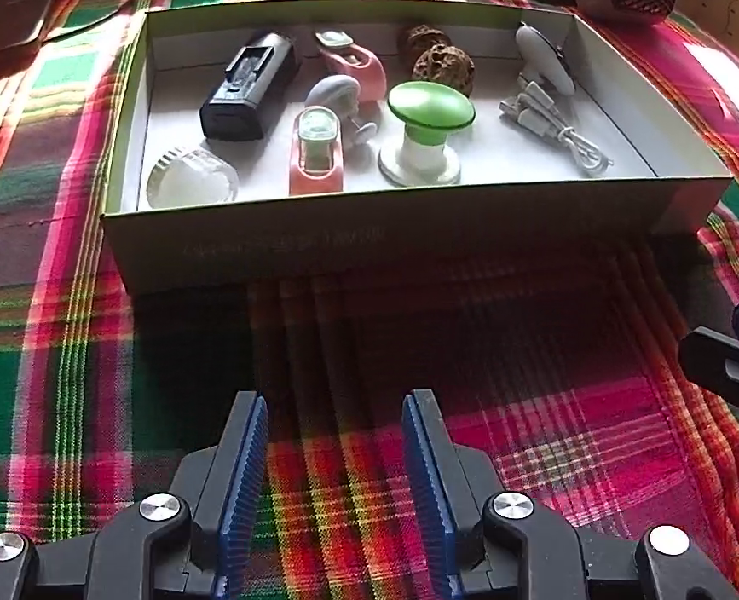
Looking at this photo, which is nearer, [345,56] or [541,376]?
[541,376]

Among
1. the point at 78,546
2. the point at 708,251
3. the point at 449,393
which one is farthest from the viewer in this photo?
the point at 708,251

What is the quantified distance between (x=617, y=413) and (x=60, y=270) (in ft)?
0.634

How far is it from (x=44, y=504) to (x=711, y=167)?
27.8cm

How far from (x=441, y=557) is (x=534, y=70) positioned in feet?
0.823

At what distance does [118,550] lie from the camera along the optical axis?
2.56 inches

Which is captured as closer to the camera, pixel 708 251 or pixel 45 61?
pixel 708 251

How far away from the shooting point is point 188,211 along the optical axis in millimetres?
134

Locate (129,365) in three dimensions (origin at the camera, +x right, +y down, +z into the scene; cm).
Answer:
(-7.1, 2.0, 14.4)

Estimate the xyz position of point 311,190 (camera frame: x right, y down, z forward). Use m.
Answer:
(-0.018, -0.035, 0.165)

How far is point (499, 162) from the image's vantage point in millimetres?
218

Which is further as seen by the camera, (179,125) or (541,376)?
(179,125)

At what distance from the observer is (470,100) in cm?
24.6

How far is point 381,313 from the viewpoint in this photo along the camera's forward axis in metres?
0.166

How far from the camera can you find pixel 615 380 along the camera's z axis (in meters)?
0.161

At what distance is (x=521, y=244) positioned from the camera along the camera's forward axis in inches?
7.17

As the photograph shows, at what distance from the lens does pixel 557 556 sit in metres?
0.068

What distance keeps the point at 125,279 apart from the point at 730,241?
259mm

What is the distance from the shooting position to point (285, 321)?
0.160 m

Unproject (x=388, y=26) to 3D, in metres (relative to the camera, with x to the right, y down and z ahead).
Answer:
(0.012, -0.142, 0.247)

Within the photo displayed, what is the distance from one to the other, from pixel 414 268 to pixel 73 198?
0.442 ft

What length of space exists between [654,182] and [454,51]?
10.9 centimetres

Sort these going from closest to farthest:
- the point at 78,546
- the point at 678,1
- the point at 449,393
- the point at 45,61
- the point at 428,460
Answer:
the point at 78,546, the point at 428,460, the point at 449,393, the point at 45,61, the point at 678,1
